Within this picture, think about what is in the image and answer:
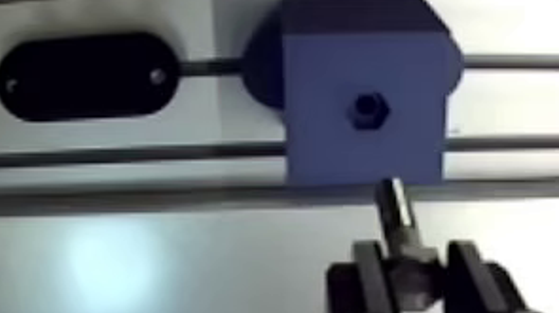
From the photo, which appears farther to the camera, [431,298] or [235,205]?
[235,205]

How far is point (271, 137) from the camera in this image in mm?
409

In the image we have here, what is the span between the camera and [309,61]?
12.51 inches

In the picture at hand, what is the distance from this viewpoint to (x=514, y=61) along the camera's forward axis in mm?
394

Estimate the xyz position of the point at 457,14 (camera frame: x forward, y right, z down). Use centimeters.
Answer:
(37.8, 9.5, -7.7)

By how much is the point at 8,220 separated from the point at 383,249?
310mm

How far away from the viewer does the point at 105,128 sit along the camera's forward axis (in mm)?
405

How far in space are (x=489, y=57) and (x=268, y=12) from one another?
126 mm

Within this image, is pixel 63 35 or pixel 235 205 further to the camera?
pixel 235 205

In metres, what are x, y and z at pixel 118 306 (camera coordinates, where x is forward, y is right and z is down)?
(0.446, -0.102, 0.094)

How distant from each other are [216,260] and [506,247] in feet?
0.582

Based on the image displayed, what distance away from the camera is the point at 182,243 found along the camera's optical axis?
426mm

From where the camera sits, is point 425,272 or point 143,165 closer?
point 425,272

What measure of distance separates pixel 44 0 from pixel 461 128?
0.242 meters

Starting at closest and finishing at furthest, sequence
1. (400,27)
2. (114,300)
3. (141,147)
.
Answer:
(400,27), (141,147), (114,300)

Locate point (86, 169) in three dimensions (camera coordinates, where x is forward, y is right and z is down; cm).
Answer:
(41.7, -11.3, 0.7)

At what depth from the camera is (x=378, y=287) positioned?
5.92 inches

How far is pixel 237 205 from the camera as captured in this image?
418 mm

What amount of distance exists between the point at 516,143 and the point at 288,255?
0.151 m

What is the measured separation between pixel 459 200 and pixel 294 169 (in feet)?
0.414

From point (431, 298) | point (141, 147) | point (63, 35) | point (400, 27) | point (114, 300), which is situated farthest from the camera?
point (114, 300)

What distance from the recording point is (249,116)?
40.3 centimetres

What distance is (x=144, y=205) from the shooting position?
41.8 cm
